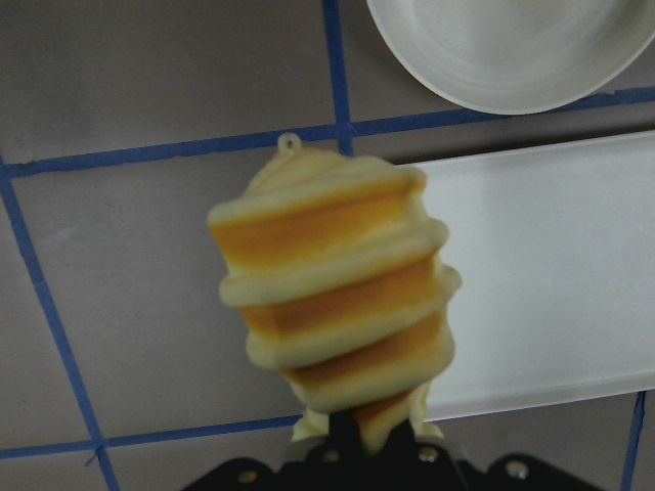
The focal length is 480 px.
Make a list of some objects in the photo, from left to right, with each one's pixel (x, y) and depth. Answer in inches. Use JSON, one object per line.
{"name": "white round plate", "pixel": [491, 56], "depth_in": 12.3}
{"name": "white rectangular tray", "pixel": [552, 248], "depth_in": 14.4}

